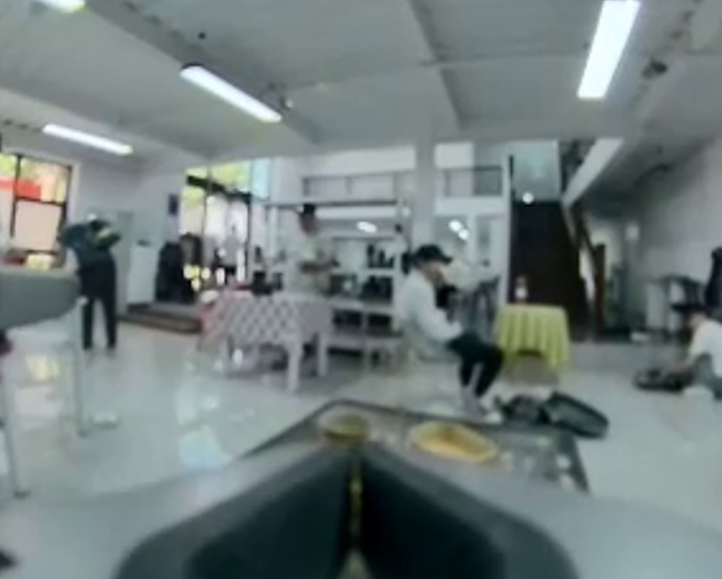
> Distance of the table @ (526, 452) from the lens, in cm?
74.2 cm
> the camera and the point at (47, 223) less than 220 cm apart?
no
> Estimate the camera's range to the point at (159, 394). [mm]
2668 mm
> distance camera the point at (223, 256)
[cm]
567.7 cm
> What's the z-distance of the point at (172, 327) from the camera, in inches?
191.5 in
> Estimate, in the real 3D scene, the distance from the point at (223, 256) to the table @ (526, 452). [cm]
558.3 cm
